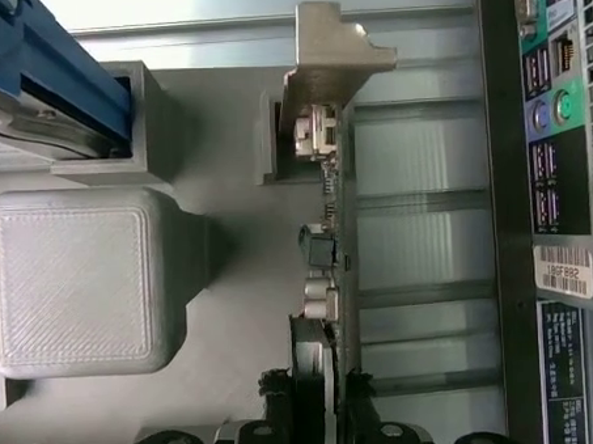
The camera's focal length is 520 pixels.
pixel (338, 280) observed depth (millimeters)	147
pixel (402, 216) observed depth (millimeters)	224
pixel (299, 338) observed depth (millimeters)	149
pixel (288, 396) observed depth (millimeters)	133
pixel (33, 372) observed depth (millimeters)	76
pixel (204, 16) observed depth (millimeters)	221
